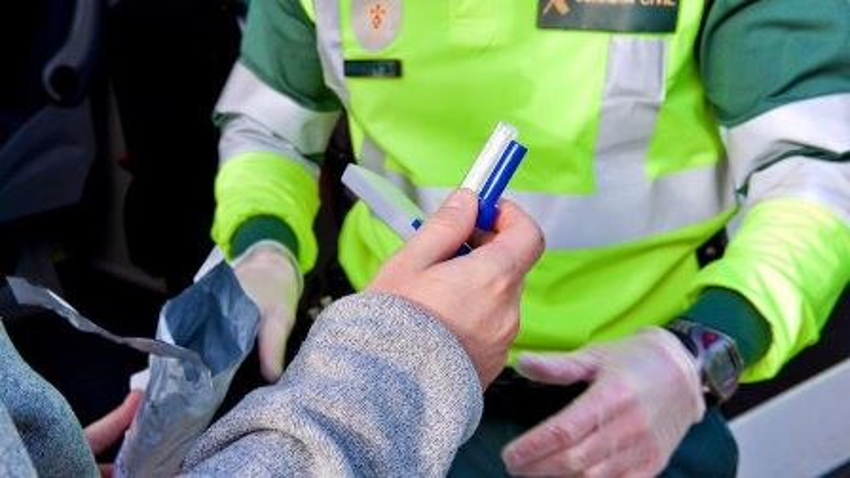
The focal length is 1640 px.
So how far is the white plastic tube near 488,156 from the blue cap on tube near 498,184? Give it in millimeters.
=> Approximately 17 mm.
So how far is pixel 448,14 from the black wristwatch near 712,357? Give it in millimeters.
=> Approximately 316 mm.
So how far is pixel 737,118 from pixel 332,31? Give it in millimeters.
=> Approximately 323 mm.
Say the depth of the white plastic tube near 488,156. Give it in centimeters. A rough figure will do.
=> Approximately 91 cm.
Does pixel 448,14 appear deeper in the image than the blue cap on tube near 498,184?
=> Yes.
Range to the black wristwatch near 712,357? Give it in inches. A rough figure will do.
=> Approximately 41 in.
